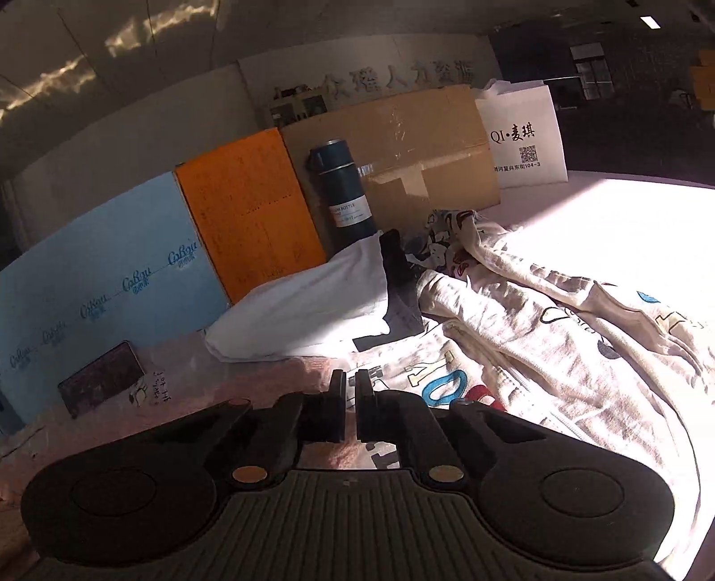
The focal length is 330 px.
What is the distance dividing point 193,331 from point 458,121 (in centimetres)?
65.7

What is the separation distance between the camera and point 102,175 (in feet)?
10.117

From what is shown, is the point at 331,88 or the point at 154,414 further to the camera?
the point at 331,88

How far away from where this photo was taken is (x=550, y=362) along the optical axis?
19.2 cm

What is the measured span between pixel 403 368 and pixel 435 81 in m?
5.626

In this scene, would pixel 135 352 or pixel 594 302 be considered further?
pixel 135 352

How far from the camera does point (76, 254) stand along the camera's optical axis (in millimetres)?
394

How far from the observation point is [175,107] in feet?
10.641

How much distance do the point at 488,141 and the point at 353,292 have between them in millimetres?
494

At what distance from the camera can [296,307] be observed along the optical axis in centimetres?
42.7

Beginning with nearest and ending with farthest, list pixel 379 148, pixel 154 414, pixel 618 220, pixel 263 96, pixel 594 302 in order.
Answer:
pixel 594 302 → pixel 154 414 → pixel 618 220 → pixel 379 148 → pixel 263 96

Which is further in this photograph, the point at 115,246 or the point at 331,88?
the point at 331,88

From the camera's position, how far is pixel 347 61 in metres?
3.846

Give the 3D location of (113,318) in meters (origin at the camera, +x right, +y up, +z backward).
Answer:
(-0.374, -0.033, -0.442)

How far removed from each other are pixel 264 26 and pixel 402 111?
3438 millimetres

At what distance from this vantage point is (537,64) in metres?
4.280

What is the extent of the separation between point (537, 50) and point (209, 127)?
578.5 cm

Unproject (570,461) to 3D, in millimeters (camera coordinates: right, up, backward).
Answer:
(47, -34, -52)

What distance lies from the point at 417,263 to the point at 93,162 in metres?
4.392

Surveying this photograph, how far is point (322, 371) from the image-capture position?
32.5cm

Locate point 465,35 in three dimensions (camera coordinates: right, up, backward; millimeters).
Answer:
(2150, 4705, -4322)

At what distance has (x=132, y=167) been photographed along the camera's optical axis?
323.5 cm

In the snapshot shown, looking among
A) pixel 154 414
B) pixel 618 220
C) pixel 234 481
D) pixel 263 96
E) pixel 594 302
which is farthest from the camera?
pixel 263 96
